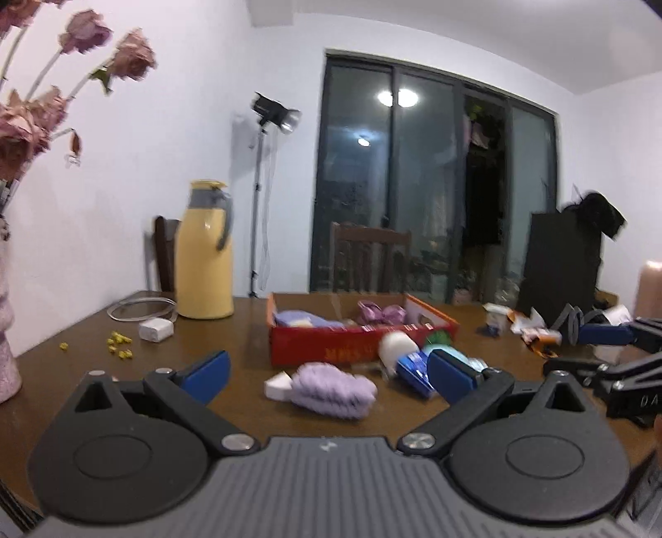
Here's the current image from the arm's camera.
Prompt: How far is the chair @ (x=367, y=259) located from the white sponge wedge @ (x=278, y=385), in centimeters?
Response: 143.1

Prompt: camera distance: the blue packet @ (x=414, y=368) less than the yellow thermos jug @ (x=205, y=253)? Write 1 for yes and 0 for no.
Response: 1

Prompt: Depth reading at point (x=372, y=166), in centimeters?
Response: 225.3

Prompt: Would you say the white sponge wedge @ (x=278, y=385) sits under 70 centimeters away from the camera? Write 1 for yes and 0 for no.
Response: 1

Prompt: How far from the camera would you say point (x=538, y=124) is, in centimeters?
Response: 222.3

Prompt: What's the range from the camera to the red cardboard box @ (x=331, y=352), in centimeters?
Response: 47.7

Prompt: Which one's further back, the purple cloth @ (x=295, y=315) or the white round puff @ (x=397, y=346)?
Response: purple cloth

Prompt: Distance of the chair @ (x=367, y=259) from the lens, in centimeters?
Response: 176.1

